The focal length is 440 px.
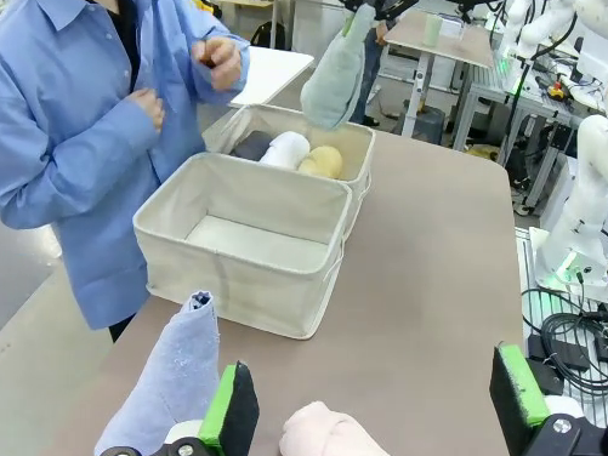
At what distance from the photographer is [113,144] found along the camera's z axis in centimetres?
59.6

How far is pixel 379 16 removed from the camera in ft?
1.829

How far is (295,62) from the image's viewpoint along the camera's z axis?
1.589 metres

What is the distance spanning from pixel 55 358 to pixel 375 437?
4.777 feet

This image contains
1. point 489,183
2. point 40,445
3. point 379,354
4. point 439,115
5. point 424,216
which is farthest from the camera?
point 439,115

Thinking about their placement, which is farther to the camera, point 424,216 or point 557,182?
point 557,182

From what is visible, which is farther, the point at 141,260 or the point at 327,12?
the point at 327,12

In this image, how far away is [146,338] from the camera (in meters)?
0.599

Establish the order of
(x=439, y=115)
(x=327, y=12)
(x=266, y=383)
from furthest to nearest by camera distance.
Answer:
1. (x=327, y=12)
2. (x=439, y=115)
3. (x=266, y=383)

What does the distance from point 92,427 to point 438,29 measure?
7.761 ft

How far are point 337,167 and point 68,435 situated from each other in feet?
2.295

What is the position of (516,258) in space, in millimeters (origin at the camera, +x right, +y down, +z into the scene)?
(426, 61, 811)

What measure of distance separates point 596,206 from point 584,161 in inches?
4.32

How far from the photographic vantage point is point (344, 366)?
23.49 inches

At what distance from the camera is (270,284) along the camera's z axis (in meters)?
0.564

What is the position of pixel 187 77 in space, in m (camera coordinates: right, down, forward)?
(-0.214, -0.276, 0.753)

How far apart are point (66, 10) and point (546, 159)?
2.561 m

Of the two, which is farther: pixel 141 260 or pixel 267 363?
pixel 141 260

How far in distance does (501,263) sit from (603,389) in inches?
13.82

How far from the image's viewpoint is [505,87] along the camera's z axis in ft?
7.091

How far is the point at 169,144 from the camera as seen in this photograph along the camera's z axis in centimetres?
75.5

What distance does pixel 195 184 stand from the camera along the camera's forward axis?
0.752 m

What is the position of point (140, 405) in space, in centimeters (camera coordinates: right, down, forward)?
(-17.5, 18.5, 41.6)
